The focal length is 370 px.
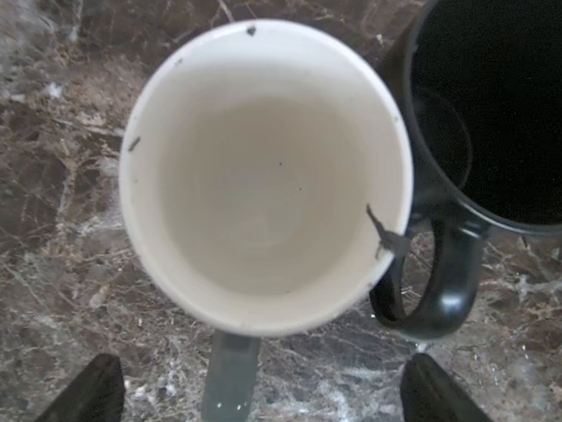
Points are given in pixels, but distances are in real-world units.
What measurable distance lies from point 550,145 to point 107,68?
0.704ft

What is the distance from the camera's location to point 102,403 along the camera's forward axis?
0.086 metres

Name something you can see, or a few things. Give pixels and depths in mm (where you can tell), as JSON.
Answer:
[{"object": "grey mug", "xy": [263, 177]}, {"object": "empty black mug", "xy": [524, 96], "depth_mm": 155}]

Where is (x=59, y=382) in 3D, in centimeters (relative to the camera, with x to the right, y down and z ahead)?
(-11.2, 7.9, 19.3)

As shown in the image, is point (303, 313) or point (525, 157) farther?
point (525, 157)

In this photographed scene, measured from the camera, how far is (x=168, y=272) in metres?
0.100

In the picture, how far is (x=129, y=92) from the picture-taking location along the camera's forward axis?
200 millimetres

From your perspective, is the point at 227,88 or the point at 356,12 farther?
the point at 356,12

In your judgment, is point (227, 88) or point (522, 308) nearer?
point (227, 88)

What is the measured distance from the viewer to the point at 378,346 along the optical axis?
0.207 m

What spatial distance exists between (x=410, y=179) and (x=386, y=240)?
17 millimetres

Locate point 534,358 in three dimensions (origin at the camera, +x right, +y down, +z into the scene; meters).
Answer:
(0.132, 0.070, 0.213)

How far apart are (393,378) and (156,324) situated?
4.89 inches

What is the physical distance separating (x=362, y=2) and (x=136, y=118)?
172mm

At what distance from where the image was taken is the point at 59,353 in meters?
0.193

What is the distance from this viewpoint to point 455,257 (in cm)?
12.9

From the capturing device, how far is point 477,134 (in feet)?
0.635

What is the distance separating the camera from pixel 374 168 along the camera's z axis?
11.1 cm
